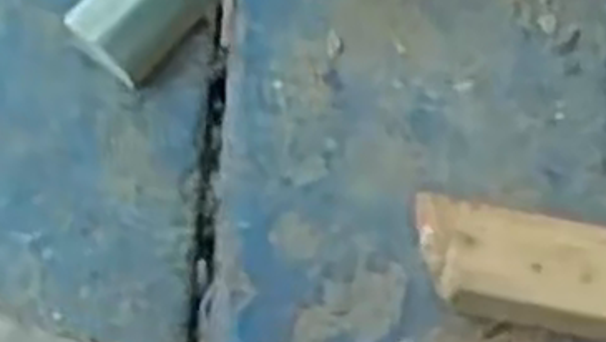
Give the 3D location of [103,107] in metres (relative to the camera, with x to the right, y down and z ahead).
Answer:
(-0.104, -0.034, 0.671)

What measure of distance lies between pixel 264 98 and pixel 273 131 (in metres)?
0.019

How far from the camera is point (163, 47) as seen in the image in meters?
0.673

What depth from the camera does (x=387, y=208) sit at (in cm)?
62.9

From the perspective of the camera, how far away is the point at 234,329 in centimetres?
61.9

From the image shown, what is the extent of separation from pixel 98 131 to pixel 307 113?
109mm

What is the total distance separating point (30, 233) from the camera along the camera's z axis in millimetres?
644

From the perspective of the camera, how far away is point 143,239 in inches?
25.23

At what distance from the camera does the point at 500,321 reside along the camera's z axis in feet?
1.968

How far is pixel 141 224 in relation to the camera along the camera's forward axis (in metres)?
0.643

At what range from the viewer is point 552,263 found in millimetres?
573

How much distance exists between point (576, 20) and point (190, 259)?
0.787ft

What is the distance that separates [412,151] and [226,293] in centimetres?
12.0

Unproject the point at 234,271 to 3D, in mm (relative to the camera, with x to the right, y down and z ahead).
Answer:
(-33, 50, 632)

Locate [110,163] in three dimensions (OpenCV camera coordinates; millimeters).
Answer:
(-98, -4, 658)

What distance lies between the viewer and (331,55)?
0.667 m

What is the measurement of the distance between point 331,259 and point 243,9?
0.153 metres

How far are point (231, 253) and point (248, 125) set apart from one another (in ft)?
0.217
